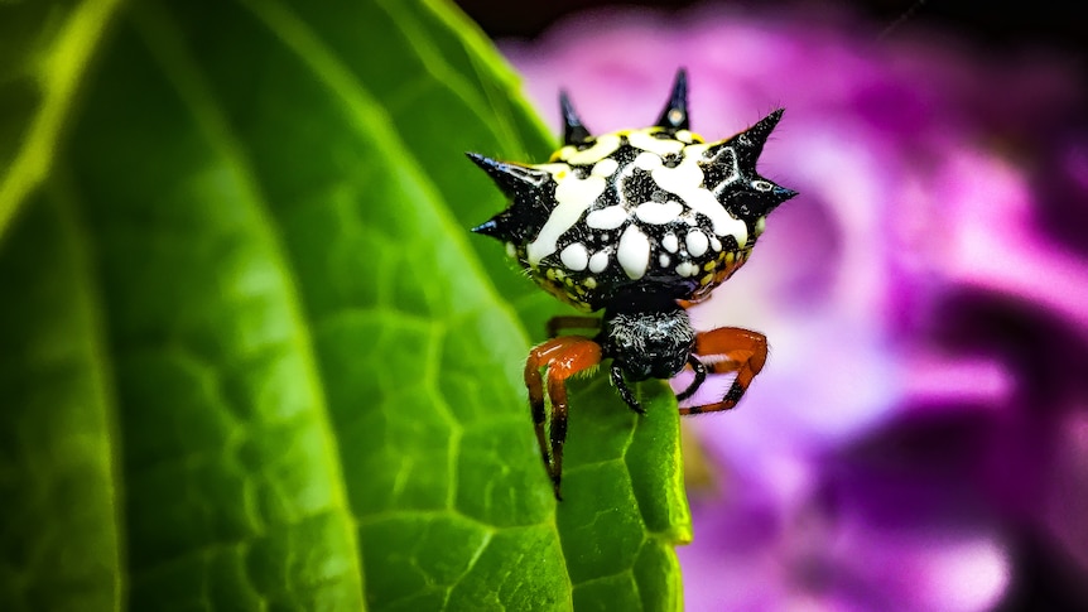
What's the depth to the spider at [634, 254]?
3.9 cm

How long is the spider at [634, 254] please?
1.3 cm

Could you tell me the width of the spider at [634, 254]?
0.9 cm

